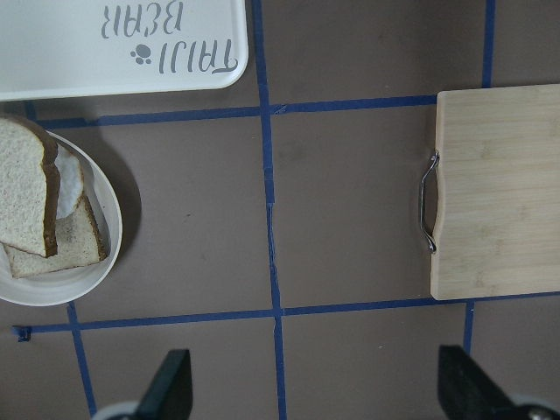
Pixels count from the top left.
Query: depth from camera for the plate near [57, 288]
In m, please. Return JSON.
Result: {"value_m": 0.460}
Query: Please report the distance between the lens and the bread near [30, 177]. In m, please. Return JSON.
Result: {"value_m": 0.390}
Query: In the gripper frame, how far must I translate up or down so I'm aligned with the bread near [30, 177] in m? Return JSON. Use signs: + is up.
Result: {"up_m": 0.063}
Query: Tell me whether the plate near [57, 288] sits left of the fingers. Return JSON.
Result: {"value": true}
